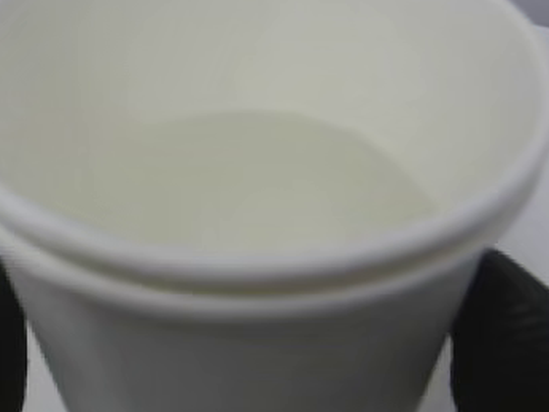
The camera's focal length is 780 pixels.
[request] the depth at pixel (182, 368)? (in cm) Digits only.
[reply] 8.6
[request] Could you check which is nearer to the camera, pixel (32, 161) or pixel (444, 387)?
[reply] pixel (32, 161)
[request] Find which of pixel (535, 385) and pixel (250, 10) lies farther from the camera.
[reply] pixel (250, 10)
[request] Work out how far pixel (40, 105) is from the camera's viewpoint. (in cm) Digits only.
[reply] 11.1
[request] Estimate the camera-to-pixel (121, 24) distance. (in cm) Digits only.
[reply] 11.8
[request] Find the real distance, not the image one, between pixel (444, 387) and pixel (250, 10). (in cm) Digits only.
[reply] 8.7
